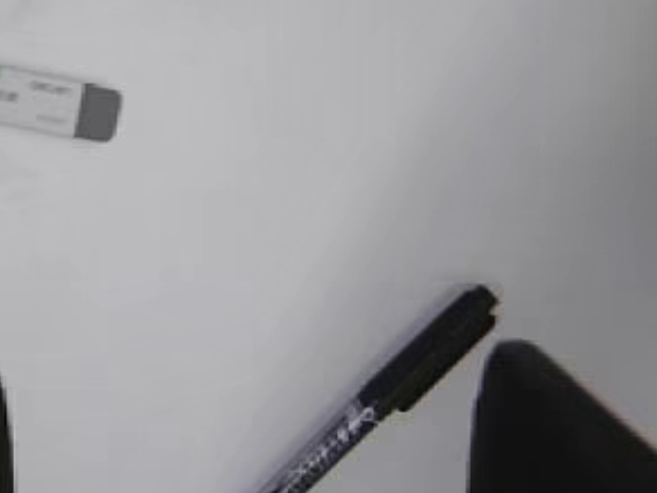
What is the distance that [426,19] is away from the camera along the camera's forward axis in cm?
31.7

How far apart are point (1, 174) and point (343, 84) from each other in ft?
0.34

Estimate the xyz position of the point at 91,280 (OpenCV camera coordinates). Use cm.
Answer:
(-7.1, 1.0, 32.8)

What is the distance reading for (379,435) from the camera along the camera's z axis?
337 mm

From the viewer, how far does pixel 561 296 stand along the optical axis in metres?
0.33

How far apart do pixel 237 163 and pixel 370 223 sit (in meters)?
0.04

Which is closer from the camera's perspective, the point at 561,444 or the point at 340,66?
the point at 561,444

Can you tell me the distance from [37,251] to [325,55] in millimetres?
104

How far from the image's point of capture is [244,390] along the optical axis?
1.095 ft

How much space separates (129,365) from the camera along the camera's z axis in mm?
332

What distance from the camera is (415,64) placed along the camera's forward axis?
12.56 inches

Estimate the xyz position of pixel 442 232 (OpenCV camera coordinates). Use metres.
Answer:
(0.033, -0.004, 0.327)

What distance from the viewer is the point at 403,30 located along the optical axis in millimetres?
317

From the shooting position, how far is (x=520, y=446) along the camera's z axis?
10.5 centimetres

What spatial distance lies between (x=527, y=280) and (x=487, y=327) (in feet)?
0.06

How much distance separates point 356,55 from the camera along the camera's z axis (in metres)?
0.32

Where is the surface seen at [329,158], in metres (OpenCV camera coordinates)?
(0.000, -0.026, 0.323)

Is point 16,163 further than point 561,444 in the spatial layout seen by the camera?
Yes

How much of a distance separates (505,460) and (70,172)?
0.24 m

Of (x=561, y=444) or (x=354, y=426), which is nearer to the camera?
(x=561, y=444)

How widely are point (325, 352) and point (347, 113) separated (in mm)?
72
